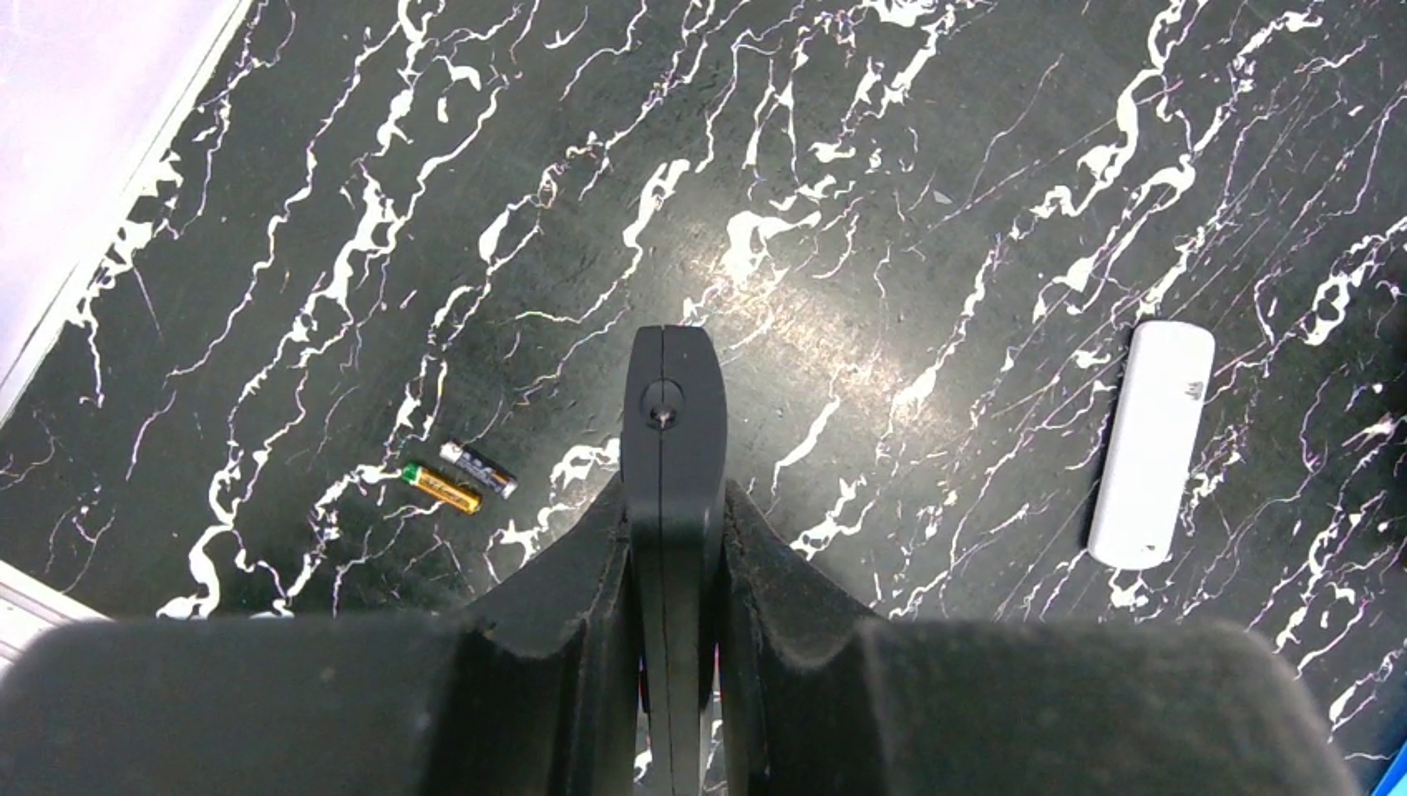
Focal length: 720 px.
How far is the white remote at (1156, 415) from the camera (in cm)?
40.9
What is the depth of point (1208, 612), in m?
0.443
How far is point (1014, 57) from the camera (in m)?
0.373
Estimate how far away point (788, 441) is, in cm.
39.7
